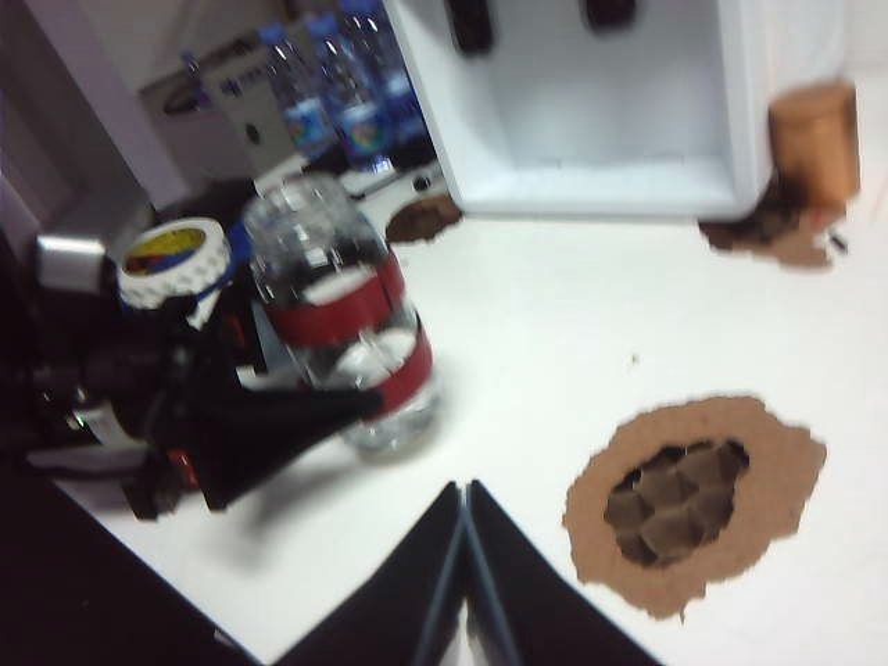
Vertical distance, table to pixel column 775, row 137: 0.042 m
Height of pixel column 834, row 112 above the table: 0.055 m
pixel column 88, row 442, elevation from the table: 0.081 m
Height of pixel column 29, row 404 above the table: 0.109 m
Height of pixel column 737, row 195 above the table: 0.017 m
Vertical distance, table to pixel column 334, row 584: 0.000 m
